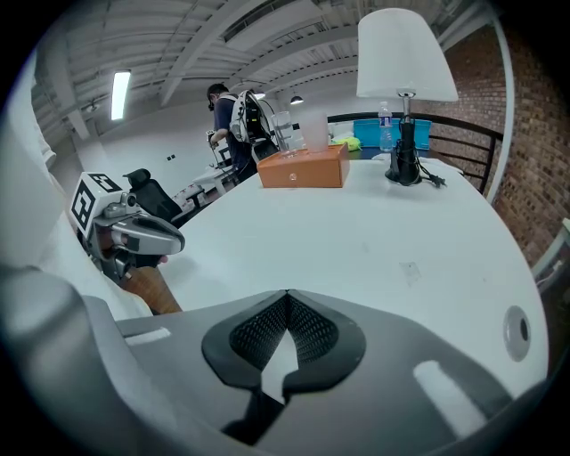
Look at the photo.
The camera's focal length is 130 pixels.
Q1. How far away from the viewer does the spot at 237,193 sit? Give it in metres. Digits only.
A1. 0.456

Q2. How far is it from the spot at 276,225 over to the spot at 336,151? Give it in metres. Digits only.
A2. 0.239

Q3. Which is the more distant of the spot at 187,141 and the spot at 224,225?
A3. spot at 187,141

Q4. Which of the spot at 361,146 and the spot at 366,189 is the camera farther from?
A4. spot at 361,146

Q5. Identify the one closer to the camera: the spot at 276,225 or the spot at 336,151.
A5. spot at 276,225

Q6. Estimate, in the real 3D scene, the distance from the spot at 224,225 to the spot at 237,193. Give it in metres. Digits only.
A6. 0.194

